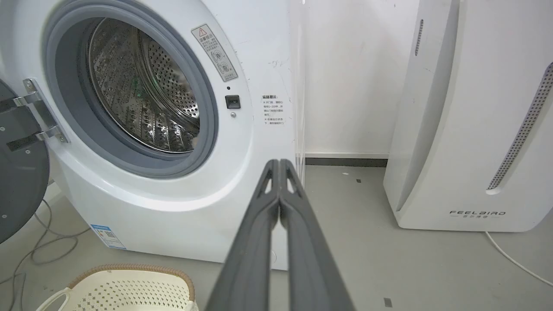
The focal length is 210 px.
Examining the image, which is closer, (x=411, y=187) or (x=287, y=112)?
(x=287, y=112)

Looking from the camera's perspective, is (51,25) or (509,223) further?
(509,223)

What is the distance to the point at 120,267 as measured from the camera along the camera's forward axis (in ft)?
1.53

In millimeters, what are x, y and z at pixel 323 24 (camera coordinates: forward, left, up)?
(687, -158, 424)

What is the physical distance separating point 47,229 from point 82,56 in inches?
30.53

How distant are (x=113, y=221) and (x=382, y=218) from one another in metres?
0.81

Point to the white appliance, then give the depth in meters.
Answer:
[466,130], 0.439 meters

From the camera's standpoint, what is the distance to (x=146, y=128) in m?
0.53

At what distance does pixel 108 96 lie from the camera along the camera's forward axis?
0.49 metres

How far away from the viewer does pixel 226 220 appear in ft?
1.56

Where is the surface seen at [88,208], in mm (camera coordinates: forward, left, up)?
(550, 497, -147)

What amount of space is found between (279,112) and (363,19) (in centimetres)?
56.8

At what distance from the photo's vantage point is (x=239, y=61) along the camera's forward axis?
0.29 meters

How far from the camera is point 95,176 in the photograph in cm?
49.7

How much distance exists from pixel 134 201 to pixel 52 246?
542 mm

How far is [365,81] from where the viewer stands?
756mm

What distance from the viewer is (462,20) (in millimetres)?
359

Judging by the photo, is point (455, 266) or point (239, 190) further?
point (455, 266)
